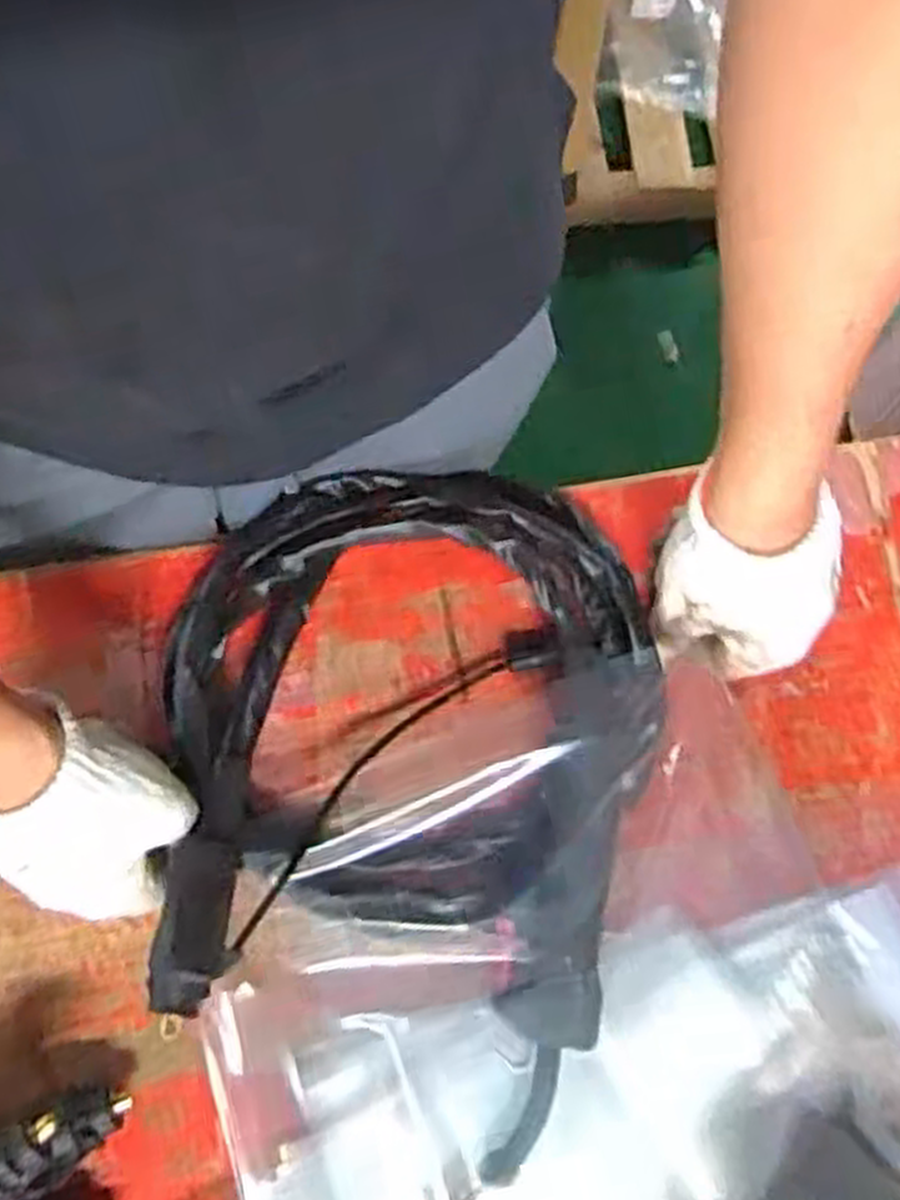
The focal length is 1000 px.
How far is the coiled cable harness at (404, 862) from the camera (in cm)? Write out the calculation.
Opposite edges: (482, 470), (487, 1180)
True size: about 37.3 cm
Size in the image = sqrt((487 - 482)^2 + (1180 - 470)^2) = 710 px
Distance = focal length * true size / size in the image = 1000 * 37.3 / 710 = 52.5 cm
